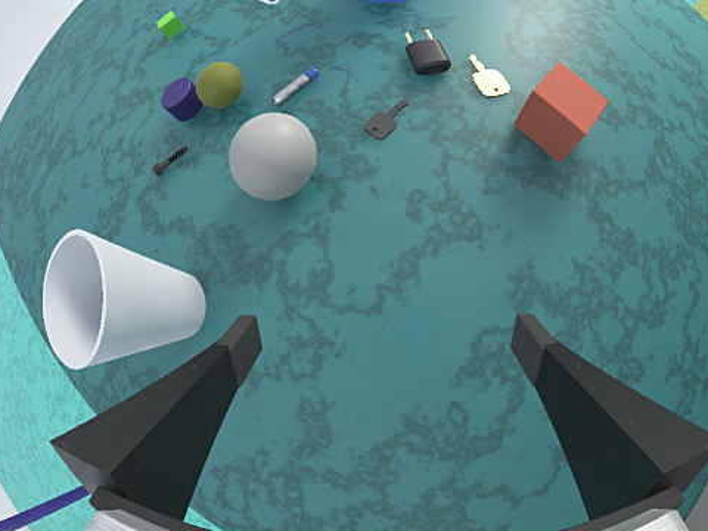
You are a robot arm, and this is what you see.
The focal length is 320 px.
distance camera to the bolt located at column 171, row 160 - 25.1 cm
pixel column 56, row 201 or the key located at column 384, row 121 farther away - pixel column 56, row 201
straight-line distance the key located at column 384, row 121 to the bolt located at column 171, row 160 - 19.0 cm
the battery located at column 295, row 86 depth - 23.9 cm
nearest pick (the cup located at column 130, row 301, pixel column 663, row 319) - the cup located at column 130, row 301
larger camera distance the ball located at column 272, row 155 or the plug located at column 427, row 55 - the plug
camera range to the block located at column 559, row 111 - 16.6 cm
